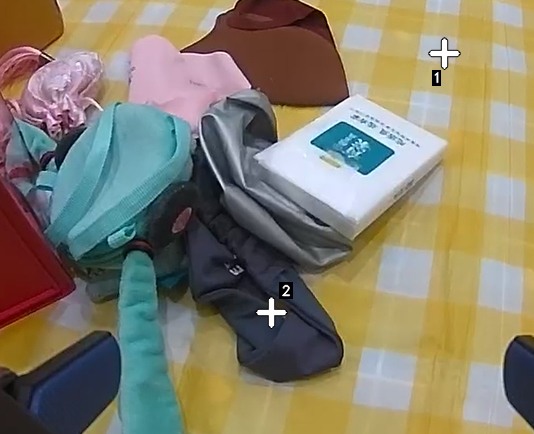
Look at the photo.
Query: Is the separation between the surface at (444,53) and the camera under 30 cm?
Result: no
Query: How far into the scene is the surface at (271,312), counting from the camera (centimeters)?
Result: 29.5
